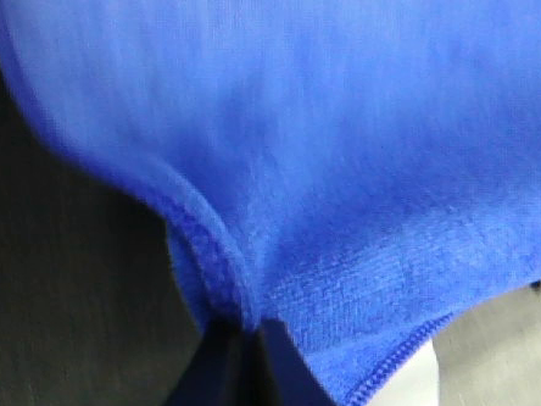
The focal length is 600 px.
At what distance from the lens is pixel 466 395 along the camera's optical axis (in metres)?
0.31

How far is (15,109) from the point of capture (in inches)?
6.38

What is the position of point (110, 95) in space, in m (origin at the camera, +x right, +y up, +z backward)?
(-0.044, 0.029, -0.163)

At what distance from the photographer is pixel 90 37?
0.16m

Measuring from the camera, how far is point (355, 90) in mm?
190

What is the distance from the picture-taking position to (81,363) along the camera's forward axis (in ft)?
0.62

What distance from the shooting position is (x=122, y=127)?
163 millimetres

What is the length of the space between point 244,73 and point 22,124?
2.53 inches

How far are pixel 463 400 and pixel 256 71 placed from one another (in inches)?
8.64

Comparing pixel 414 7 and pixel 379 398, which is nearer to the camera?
pixel 414 7

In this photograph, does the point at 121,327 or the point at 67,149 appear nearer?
the point at 67,149

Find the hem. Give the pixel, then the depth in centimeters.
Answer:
(222, 295), 12.0 centimeters

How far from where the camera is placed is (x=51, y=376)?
0.18m

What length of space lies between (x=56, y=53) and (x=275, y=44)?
0.06 metres

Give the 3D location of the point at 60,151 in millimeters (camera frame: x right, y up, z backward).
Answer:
(-59, 14, -167)

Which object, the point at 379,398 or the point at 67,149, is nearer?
the point at 67,149

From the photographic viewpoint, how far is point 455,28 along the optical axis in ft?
0.68

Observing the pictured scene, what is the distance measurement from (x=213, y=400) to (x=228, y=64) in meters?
0.11
